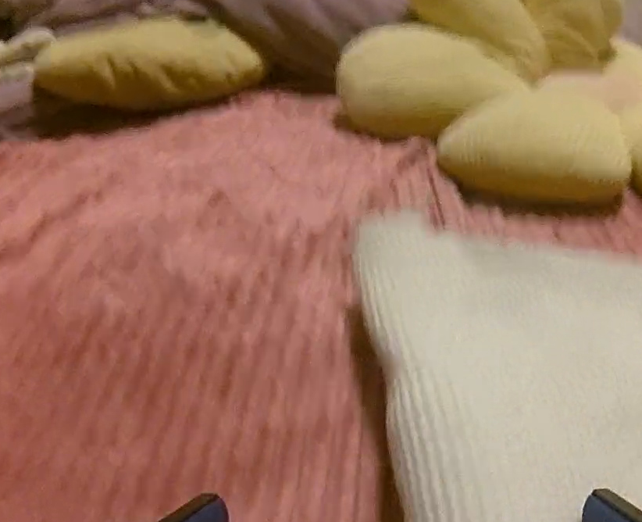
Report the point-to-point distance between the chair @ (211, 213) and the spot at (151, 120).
I can't see the chair here.
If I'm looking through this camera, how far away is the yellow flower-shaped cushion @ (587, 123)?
42.5 centimeters.
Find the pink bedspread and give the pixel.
(73, 327)
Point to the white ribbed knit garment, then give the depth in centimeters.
(565, 403), 18.9 centimeters
